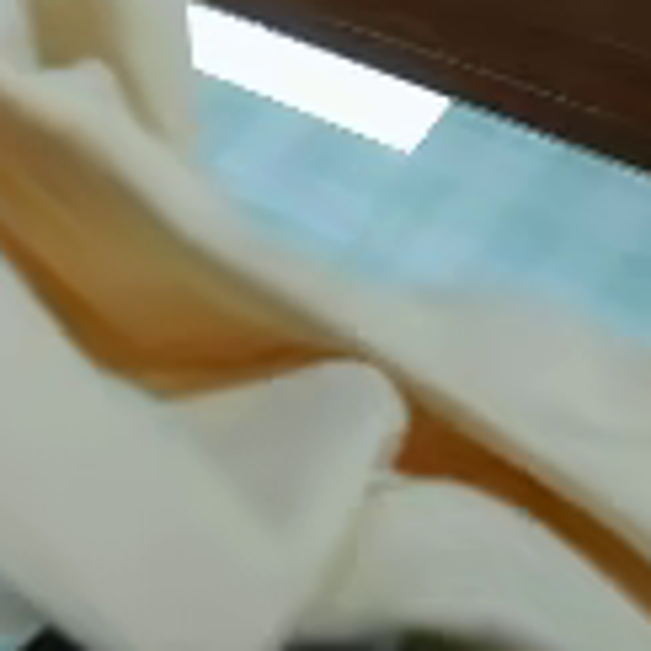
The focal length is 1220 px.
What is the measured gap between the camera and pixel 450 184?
0.828 m

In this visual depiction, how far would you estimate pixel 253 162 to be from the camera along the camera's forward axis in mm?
861

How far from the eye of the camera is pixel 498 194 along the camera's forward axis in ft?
2.687

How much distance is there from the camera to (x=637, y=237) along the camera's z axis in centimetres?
78.7

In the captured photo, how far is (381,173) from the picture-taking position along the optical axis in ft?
2.760

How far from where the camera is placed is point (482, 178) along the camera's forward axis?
0.827 metres
